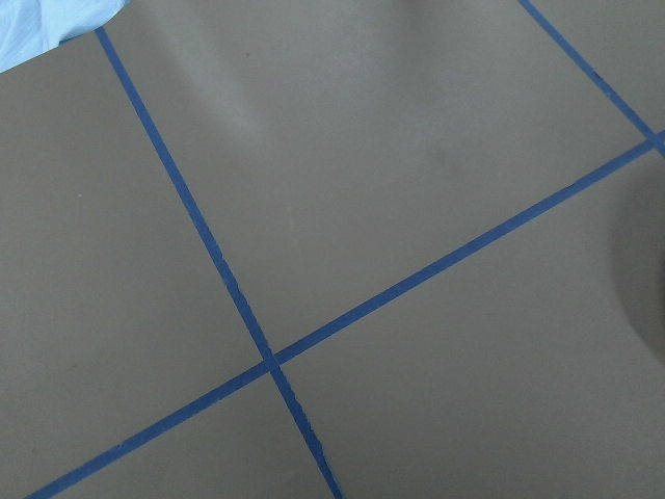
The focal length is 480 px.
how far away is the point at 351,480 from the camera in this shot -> 367 mm.
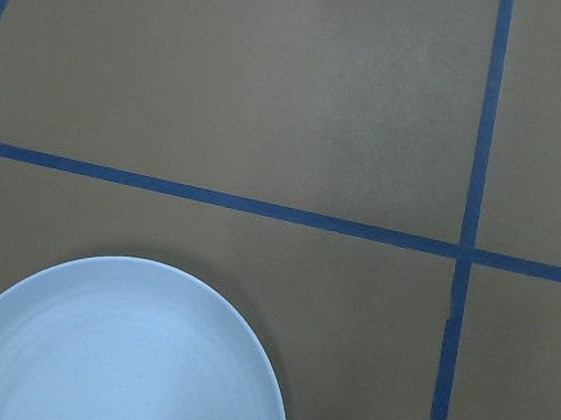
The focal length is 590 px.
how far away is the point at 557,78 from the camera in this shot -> 435 mm.
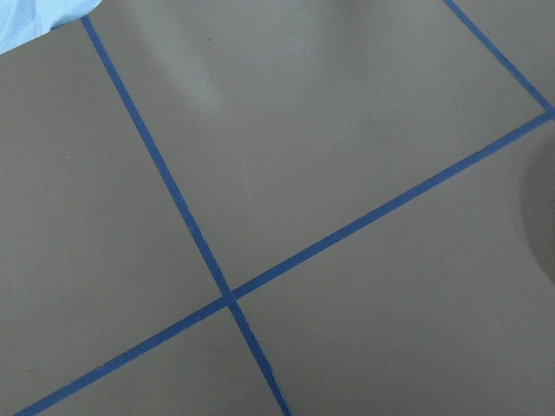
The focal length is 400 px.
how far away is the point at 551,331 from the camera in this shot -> 373 mm.
